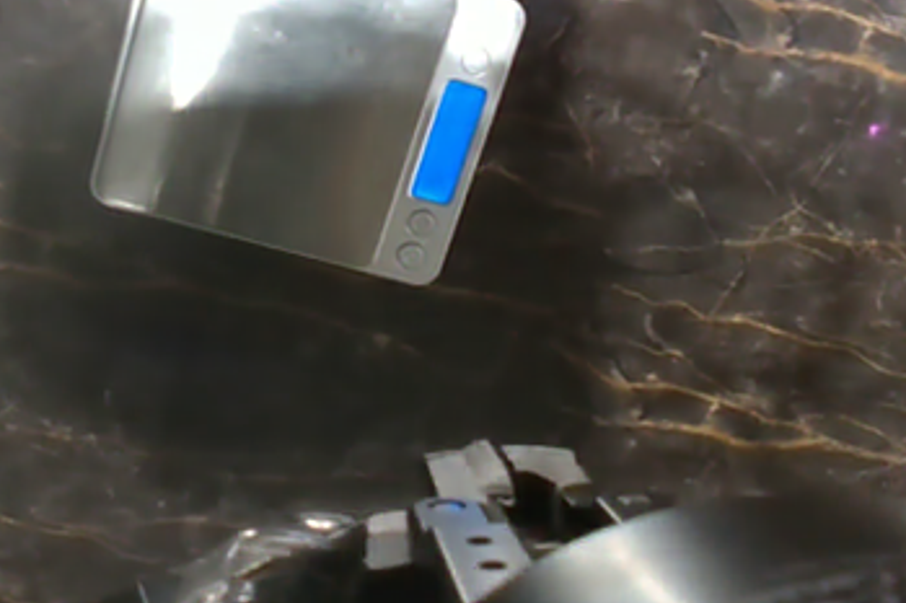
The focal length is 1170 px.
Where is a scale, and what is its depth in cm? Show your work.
Location: (306, 89)
Opposite edges: (122, 45), (485, 141)
Size in pixels = sqrt((485 - 122)**2 + (141 - 45)**2) = 375 px
Physical size ~ 12.9 cm
Depth = focal length * physical size / size in pixels = 1170 * 12.9 / 375 = 40.2 cm
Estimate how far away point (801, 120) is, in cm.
41.4
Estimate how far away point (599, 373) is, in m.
0.438
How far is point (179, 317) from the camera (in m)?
0.426
